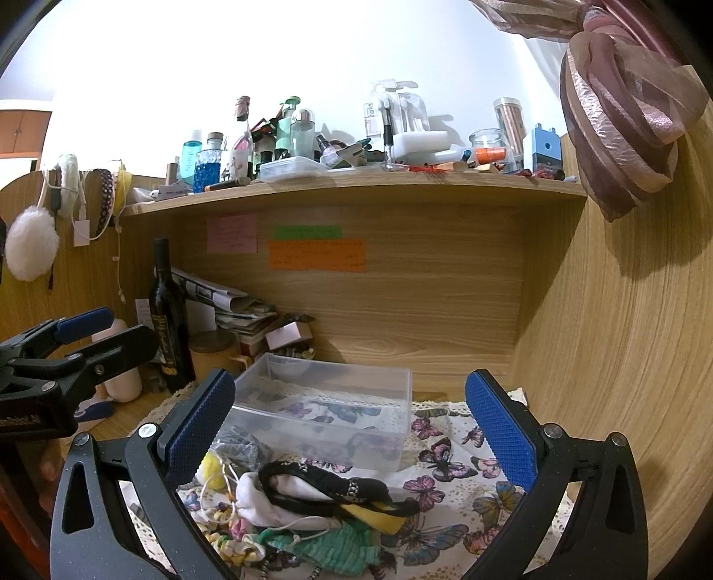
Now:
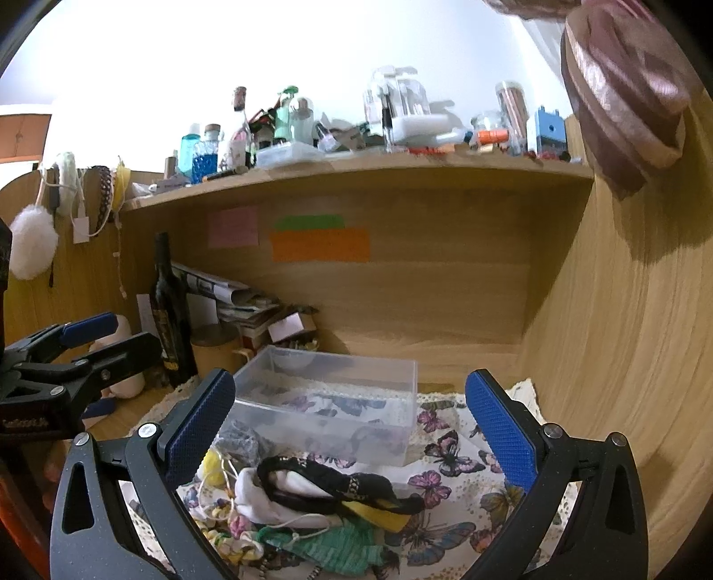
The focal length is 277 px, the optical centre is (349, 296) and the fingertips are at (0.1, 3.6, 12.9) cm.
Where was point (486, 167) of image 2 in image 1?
[483, 185]
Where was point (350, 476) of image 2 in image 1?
[349, 480]
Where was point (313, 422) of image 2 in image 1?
[309, 428]
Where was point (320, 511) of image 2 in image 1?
[319, 514]
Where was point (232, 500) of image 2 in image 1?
[233, 503]
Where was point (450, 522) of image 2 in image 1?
[444, 524]
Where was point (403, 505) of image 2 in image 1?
[399, 508]
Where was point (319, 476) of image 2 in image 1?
[318, 479]
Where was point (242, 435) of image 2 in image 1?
[242, 441]
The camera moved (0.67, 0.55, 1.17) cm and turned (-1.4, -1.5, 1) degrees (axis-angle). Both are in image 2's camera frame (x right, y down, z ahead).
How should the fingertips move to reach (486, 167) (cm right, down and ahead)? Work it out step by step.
In image 1: (483, 185)
Lens distortion: too large to triangulate
Depth by eye ≈ 24.3 cm
Right of the camera ≈ 14.5 cm
Down from the camera ≈ -13.6 cm
From the fingertips = (right, down, depth) - fingertips = (14.5, -13.6, 24.3) - (0.1, 3.6, 12.9) = (14.4, -17.2, 11.4) cm
Between the fingers? no
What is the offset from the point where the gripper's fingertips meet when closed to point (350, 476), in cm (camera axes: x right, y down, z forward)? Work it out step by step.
In image 1: (349, 480)
Lens distortion: too large to triangulate
Depth by eye ≈ 19.3 cm
Right of the camera ≈ 0.1 cm
Down from the camera ≈ 14.9 cm
From the fingertips = (right, down, depth) - fingertips = (0.1, 14.9, 19.3) - (0.1, 3.6, 12.9) = (0.0, 11.3, 6.4) cm
Between the fingers? no
